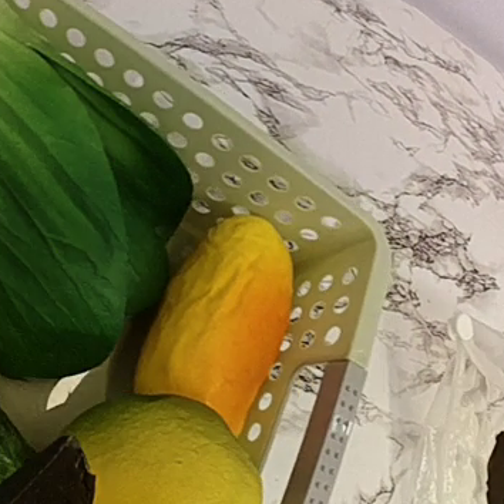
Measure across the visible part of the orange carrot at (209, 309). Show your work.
Physical size ≈ 5.3 cm
Edge pixels: (167, 292), (282, 340)
Size in pixels = √((282 - 167)² + (340 - 292)²) = 125 px
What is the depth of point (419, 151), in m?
0.403
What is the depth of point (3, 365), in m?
0.163
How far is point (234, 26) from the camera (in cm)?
32.5
